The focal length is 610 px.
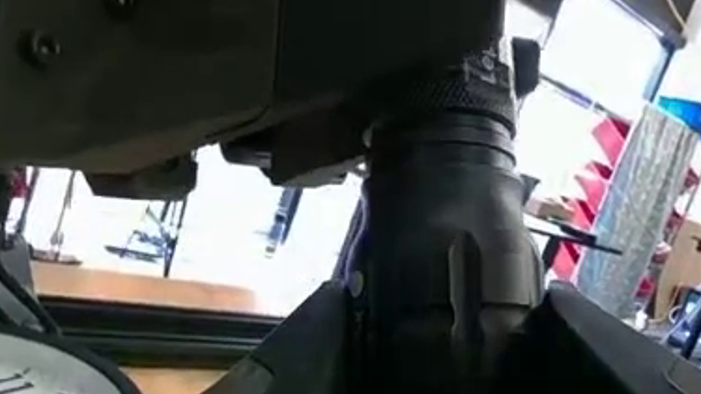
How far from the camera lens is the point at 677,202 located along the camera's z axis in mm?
3552

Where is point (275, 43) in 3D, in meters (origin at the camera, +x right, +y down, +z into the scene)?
(-0.012, -0.025, 0.100)

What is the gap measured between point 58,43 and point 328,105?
0.042 m

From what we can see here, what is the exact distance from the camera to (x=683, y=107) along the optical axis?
382.5 cm

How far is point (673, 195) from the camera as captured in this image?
338.9 centimetres

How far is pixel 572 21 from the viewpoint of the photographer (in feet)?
12.976

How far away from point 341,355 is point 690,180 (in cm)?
413.5

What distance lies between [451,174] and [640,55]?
453.0 centimetres

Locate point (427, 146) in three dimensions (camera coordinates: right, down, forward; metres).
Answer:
(0.013, -0.008, 0.098)

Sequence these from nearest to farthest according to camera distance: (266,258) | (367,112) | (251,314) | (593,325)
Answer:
(593,325) → (367,112) → (251,314) → (266,258)

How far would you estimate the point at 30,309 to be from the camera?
1.445ft

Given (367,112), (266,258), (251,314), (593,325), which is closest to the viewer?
(593,325)

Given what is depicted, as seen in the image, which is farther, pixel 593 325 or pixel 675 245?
pixel 675 245

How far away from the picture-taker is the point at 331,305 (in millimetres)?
95

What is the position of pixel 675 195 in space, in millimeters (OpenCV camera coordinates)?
(1897, -12, 3397)

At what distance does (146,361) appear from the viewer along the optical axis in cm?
47.7

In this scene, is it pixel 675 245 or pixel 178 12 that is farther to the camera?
pixel 675 245

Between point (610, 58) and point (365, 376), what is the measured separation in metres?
4.443

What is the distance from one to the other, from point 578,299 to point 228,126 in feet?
0.211

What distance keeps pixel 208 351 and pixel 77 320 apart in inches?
3.96

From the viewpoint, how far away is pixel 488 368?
85 mm

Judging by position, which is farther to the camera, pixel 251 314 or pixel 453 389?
pixel 251 314

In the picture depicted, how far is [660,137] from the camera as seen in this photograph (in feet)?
11.050
